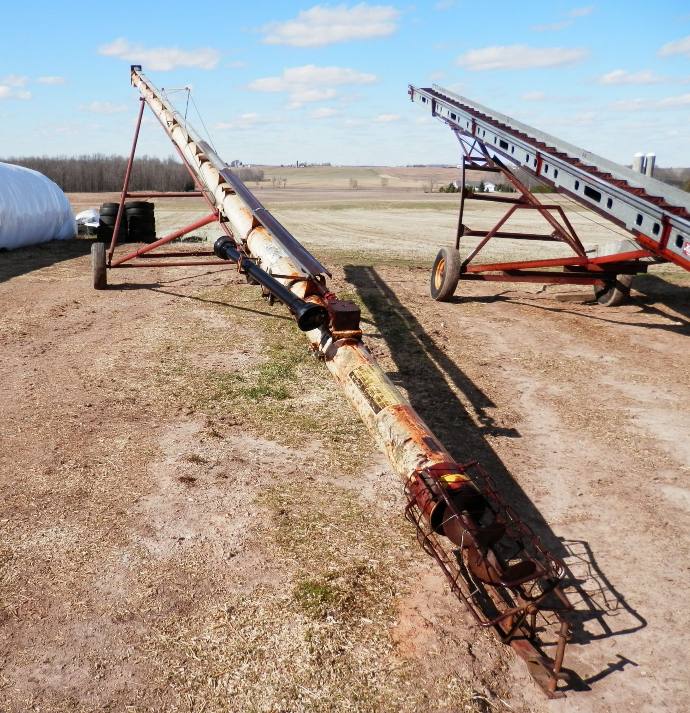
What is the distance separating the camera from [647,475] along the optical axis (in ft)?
16.6

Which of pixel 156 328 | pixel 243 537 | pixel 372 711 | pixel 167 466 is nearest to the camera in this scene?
pixel 372 711

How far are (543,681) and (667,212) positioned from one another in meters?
5.76

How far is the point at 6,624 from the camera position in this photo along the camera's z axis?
3.22 meters

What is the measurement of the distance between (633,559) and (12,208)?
51.7ft

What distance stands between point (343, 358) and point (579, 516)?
6.67 ft

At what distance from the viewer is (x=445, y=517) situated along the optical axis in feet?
10.9

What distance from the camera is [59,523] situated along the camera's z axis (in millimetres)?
4070

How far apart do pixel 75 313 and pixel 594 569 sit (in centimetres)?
809

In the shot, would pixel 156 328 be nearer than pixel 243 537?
No

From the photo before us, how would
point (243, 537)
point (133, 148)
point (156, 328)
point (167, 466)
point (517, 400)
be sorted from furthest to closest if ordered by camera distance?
point (133, 148), point (156, 328), point (517, 400), point (167, 466), point (243, 537)

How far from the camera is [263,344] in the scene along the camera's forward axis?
8.11 metres

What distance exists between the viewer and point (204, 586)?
3.56 metres

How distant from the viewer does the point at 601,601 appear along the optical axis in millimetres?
3613

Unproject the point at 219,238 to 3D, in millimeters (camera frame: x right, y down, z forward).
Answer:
(-1493, -1398, 7473)

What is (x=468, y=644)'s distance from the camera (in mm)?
3221

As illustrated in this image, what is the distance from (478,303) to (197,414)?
6217mm

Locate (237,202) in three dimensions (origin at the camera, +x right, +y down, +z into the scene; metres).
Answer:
(-1.54, -2.20, 9.00)

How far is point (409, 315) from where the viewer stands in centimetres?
973

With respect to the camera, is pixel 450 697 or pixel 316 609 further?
pixel 316 609

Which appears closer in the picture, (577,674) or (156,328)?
(577,674)

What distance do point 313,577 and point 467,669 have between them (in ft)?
3.33

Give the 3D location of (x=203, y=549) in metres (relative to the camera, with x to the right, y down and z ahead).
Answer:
(-0.88, 1.20, 3.90)
